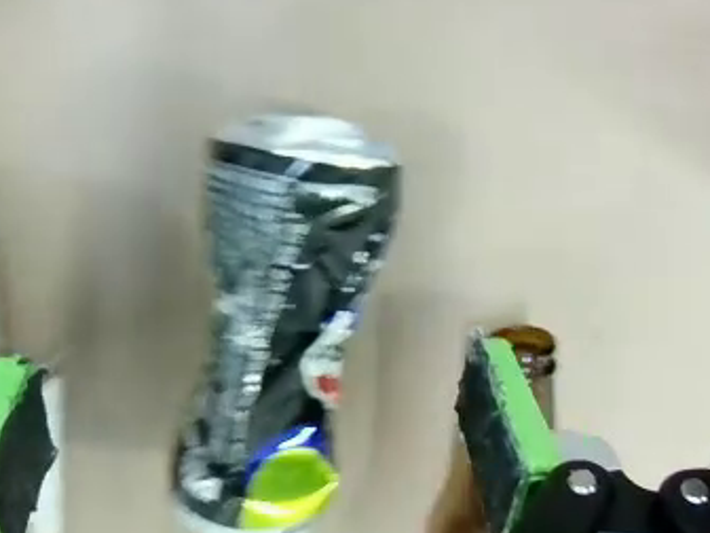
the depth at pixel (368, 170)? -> 201 mm
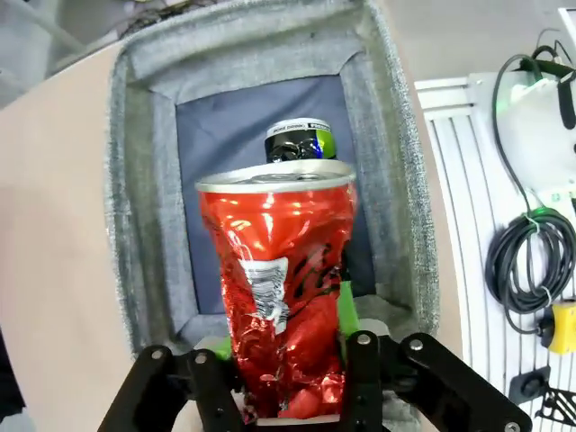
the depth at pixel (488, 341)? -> 396 mm
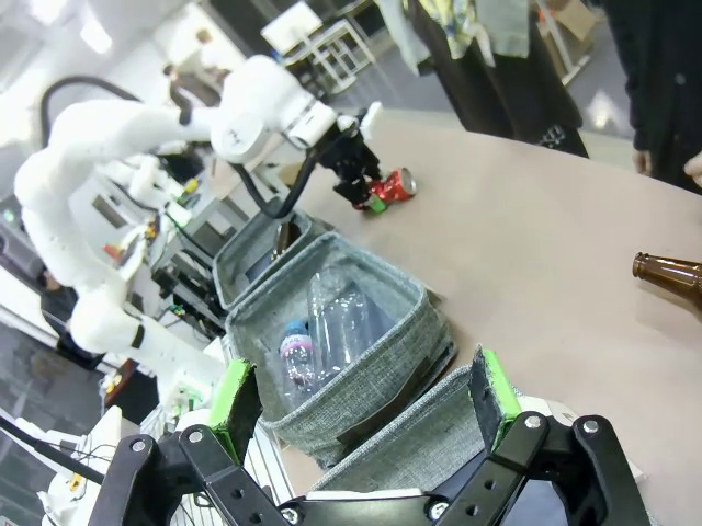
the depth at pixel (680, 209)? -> 343 mm
